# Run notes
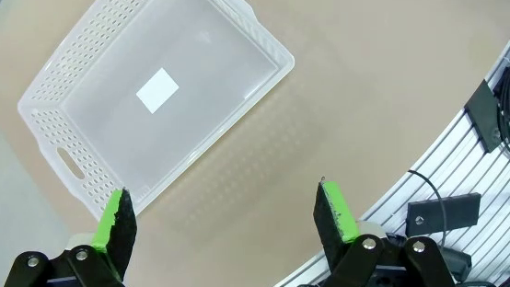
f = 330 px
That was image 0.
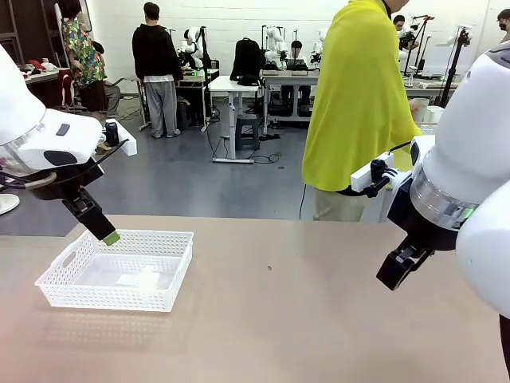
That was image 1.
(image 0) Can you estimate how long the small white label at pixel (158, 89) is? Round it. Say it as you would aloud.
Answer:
Five centimetres
